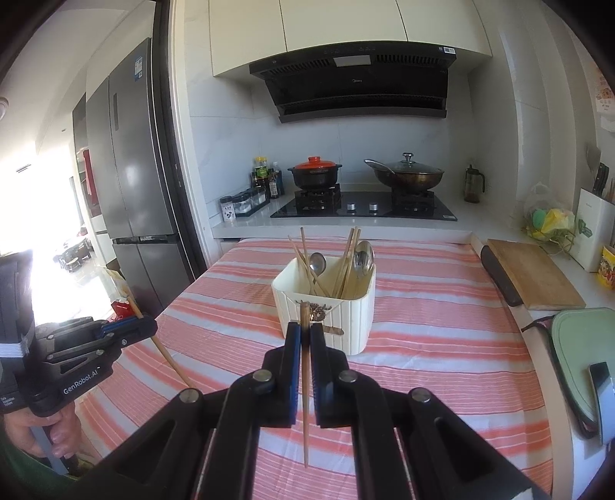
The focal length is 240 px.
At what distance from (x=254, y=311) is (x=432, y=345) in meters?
0.383

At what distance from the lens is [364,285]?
0.396 metres

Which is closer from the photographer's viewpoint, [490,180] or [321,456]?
[321,456]

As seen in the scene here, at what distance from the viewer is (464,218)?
0.761 m

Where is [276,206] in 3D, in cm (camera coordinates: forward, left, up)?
(113.0, 13.3, 29.0)

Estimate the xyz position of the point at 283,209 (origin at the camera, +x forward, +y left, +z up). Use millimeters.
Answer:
(1040, 92, 256)

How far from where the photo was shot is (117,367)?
37.5 cm

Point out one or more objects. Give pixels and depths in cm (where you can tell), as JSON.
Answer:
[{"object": "darker chopstick", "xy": [305, 404]}, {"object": "cream utensil holder", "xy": [358, 319], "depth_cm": 34.7}]

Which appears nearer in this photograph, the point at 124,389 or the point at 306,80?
the point at 124,389

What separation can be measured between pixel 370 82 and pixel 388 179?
0.503 meters

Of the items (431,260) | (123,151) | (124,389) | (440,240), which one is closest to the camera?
(124,389)

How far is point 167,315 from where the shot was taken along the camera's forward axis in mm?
539

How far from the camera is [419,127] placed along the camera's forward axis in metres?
0.979

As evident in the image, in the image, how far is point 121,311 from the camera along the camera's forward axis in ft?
4.598

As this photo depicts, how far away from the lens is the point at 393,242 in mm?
745

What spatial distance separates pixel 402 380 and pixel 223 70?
1.291 meters

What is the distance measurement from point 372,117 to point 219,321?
119.2cm

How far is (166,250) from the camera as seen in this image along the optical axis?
41.56 inches
